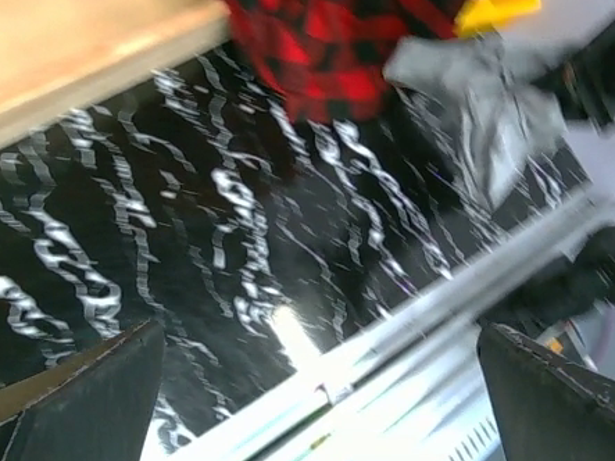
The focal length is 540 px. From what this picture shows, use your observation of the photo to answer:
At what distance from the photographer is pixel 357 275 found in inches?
21.61

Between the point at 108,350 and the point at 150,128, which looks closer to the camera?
the point at 108,350

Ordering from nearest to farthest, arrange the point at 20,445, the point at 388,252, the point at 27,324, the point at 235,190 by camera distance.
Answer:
1. the point at 20,445
2. the point at 27,324
3. the point at 235,190
4. the point at 388,252

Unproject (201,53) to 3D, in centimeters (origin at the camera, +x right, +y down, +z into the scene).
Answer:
(-10.7, -18.0, 56.7)

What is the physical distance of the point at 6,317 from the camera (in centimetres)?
39.3

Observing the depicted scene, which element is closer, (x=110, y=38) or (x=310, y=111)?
(x=110, y=38)

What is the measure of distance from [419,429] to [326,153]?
302mm

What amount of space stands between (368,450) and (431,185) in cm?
32.1

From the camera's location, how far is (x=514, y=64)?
0.532m

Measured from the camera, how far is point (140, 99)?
514mm

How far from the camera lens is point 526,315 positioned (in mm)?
616

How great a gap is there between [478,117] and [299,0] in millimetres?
230

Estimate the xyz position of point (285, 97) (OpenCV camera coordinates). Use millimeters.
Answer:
(-23, -140, 585)

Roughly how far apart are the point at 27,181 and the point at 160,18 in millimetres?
221

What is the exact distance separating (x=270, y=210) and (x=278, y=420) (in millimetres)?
197

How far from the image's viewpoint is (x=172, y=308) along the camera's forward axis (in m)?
0.450

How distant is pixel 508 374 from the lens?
12.4 centimetres

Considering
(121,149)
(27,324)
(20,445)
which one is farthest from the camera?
(121,149)

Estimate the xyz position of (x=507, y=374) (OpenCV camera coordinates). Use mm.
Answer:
(48, 34, 125)

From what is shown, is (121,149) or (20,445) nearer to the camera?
(20,445)

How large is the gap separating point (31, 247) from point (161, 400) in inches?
6.04

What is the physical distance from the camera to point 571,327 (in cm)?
66.9

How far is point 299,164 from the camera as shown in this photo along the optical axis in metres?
0.570
